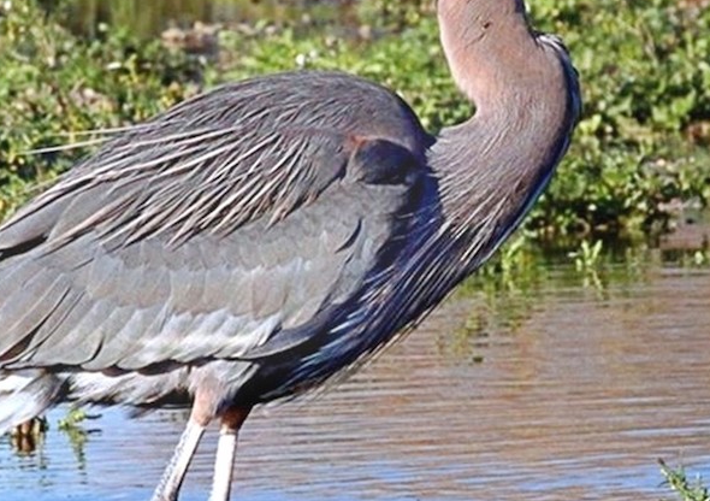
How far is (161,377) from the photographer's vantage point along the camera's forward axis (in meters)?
16.4

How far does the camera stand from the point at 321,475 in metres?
18.8

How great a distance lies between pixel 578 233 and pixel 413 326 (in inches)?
395

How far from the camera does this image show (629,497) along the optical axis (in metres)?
17.7

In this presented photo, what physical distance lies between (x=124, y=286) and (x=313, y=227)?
1.81ft

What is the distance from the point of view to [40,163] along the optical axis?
1108 inches

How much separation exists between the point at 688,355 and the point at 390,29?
1519cm

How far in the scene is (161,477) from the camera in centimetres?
1803

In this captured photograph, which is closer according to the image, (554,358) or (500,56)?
(500,56)

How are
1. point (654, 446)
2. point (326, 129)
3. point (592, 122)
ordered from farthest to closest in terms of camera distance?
point (592, 122) → point (654, 446) → point (326, 129)

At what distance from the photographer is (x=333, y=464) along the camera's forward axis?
19.0 m

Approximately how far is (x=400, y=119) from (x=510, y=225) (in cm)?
41

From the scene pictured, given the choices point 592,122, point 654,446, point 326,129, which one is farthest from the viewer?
point 592,122

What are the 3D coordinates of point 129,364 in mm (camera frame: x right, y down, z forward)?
(-570, 287, 16205)

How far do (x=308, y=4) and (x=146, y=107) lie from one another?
35.5ft

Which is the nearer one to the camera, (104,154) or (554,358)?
(104,154)

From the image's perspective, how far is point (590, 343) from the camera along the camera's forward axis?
72.3ft

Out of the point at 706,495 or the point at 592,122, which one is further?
the point at 592,122

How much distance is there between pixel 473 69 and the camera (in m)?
16.6

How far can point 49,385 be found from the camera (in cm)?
1647

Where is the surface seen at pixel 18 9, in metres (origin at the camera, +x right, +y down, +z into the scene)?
(-1.66, -1.19, 31.63)

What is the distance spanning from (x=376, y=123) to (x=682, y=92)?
14.0m

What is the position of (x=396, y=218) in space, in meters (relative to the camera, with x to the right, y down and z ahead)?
(0.10, -0.08, 15.90)
